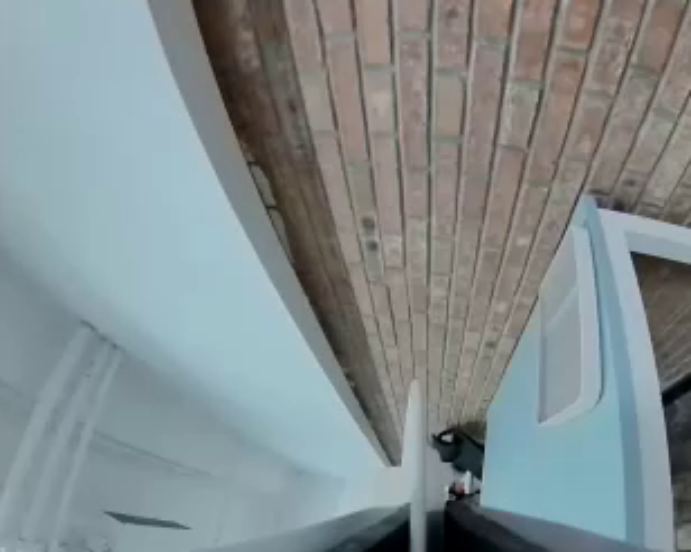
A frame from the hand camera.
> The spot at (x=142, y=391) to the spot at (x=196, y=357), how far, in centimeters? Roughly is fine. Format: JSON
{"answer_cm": 124}
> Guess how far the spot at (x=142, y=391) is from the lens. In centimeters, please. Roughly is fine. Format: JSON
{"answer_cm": 237}
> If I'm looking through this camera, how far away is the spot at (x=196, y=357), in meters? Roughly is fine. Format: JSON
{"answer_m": 1.57}
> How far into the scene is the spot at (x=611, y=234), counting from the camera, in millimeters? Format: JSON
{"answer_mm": 474}
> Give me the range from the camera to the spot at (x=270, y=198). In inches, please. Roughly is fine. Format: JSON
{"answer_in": 34}
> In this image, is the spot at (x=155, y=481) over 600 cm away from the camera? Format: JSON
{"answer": false}
